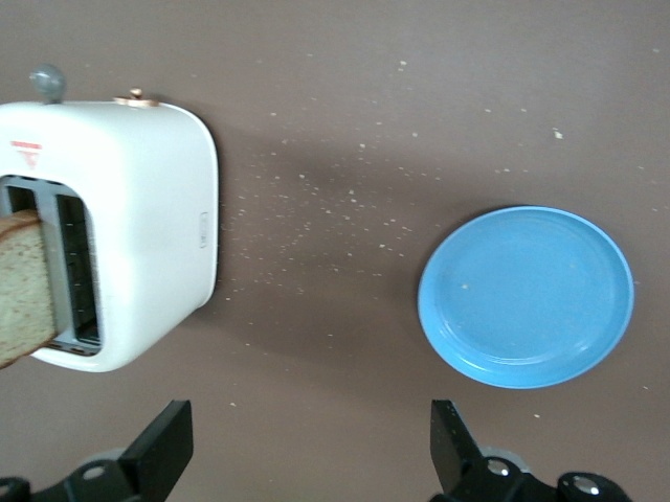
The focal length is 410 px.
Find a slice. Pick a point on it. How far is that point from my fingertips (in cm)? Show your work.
Where the fingertips would meet: at (313, 408), depth ≈ 16.4 cm
Slice: at (26, 309), depth ≈ 31.3 cm
Forward = object depth − fingertip depth = 31.3 − 16.4 = 14.9 cm
Right of the fingertips ≈ -23.2 cm
Down from the fingertips ≈ -2.0 cm
Straight-line distance = √(forward² + right² + down²) = √(14.9² + (-23.2)² + (-2.0)²) = 27.6 cm
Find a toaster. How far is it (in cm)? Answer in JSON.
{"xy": [117, 175], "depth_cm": 28.8}
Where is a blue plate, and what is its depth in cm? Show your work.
Location: (527, 293)
Edges: (419, 297), (632, 297)
Apparent size = 632 − 419 = 213 px
Real size ≈ 19.6 cm
Depth = focal length × real size ÷ apparent size = 410 × 19.6 ÷ 213 = 37.7 cm
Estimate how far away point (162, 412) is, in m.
0.14
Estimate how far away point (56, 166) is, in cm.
28.5
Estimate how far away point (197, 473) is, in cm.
60.2
